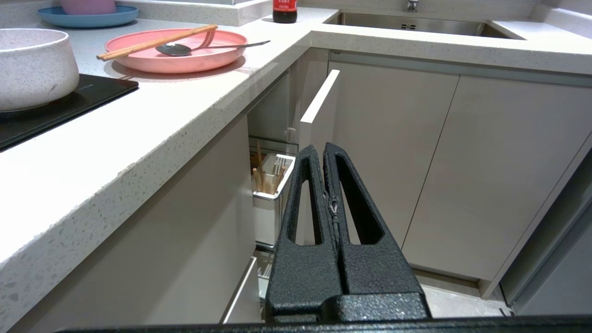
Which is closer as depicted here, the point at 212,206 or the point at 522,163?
the point at 212,206

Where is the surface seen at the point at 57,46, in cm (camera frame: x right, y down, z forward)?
(-20.9, -11.0, 25.9)

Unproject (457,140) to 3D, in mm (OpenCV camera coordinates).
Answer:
(426, -81, 781)

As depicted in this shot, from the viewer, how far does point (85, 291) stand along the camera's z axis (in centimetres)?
22.9

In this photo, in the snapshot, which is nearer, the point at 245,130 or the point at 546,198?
the point at 245,130

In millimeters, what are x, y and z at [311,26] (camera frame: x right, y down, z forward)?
(38, -360, 738)

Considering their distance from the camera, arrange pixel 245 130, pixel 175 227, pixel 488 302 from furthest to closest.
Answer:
1. pixel 488 302
2. pixel 245 130
3. pixel 175 227

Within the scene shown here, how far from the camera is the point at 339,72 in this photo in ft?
2.500

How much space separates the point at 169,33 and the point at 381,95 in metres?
0.513

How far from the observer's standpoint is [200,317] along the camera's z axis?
0.448m

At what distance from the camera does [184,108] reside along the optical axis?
0.298 meters

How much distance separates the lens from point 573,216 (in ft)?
2.524

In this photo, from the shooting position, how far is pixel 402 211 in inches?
37.63

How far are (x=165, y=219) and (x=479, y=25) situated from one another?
1.227 meters

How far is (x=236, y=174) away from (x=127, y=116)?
9.01 inches

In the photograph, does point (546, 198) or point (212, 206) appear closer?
point (212, 206)

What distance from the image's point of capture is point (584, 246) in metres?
0.766

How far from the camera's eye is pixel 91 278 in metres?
0.232

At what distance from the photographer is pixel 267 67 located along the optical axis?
1.470 ft

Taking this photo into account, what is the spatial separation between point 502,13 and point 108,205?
4.442ft

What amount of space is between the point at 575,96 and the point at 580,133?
99mm

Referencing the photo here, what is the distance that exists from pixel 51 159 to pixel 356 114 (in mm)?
711

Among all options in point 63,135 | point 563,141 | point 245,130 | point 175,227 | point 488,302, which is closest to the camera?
point 63,135
